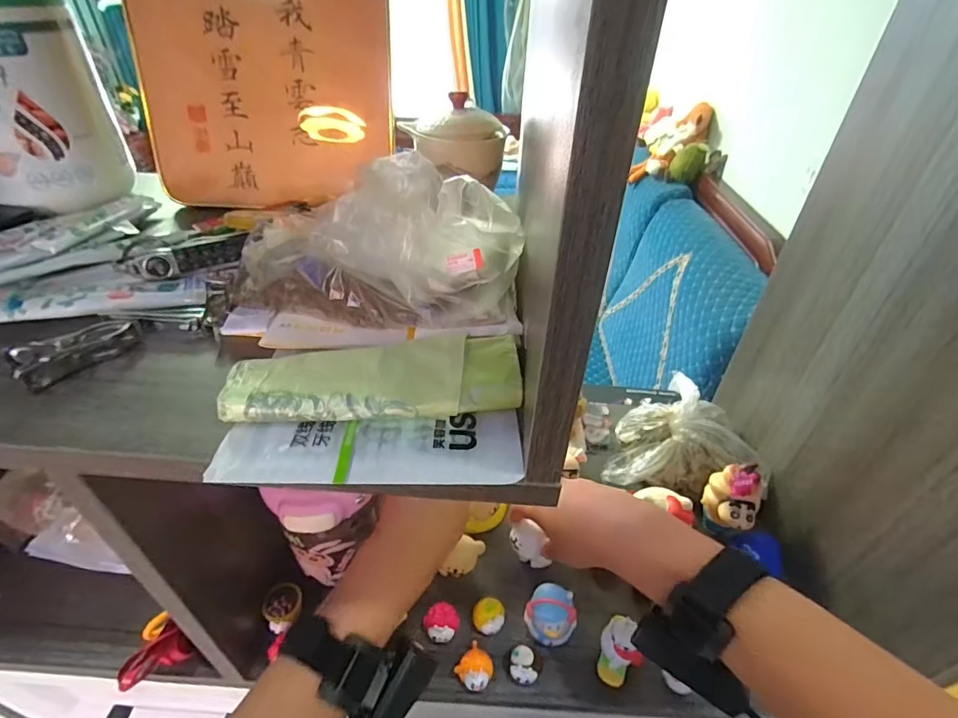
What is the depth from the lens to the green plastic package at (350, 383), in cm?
22.5
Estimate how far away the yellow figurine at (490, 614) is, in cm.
40.6
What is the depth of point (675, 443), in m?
0.500
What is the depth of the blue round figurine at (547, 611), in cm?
39.6
